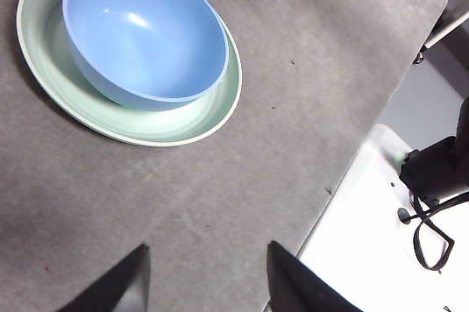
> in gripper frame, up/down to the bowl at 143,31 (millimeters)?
Up 51 millimetres.
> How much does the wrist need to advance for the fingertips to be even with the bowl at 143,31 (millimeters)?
299 millimetres.
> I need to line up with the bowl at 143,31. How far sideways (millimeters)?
Left 65 millimetres.
